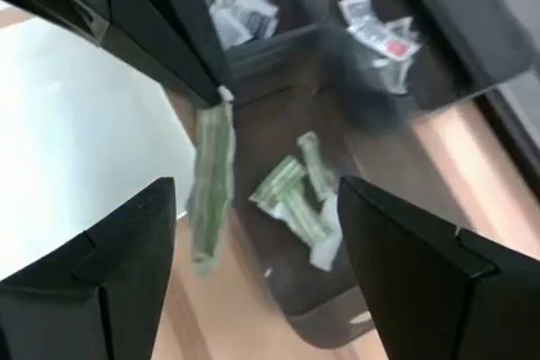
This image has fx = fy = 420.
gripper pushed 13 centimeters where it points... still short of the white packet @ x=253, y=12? Yes.
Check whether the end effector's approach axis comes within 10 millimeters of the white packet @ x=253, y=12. No.
